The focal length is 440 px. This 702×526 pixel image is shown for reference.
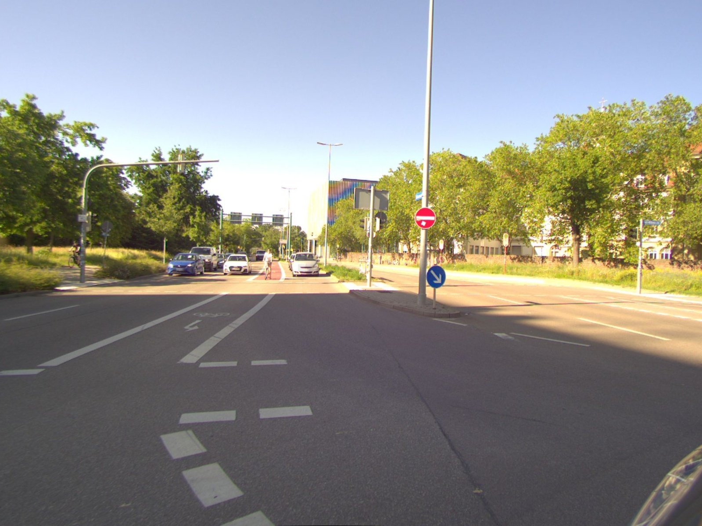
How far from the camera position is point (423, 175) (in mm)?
70298

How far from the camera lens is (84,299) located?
13.3 metres

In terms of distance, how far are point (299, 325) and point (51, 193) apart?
30502mm

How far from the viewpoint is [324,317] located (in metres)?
10.5

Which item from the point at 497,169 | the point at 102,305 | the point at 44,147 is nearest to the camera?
the point at 102,305

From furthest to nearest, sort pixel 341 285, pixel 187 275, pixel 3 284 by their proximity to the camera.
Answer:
pixel 187 275
pixel 341 285
pixel 3 284

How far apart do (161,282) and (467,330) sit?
55.8 ft

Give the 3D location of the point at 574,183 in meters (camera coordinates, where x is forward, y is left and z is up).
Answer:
(33.98, -17.01, 5.84)

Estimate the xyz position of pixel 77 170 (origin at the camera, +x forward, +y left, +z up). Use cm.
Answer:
(3217, 2083, 676)

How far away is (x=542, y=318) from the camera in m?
10.7

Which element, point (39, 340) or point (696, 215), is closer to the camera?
point (39, 340)

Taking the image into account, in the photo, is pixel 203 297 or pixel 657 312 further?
pixel 203 297

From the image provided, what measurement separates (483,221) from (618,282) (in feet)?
100

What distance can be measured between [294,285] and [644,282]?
65.2 feet

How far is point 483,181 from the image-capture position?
56930 mm

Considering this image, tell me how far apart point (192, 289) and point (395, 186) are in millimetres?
61842

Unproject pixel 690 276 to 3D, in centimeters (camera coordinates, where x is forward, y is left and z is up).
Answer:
(2396, -1798, -68)

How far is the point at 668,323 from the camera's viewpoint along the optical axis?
402 inches

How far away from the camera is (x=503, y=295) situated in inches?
657

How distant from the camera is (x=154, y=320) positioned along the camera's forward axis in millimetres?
9397

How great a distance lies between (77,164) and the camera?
106 feet

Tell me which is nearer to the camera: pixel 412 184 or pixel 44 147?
pixel 44 147

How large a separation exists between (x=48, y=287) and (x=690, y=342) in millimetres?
19002
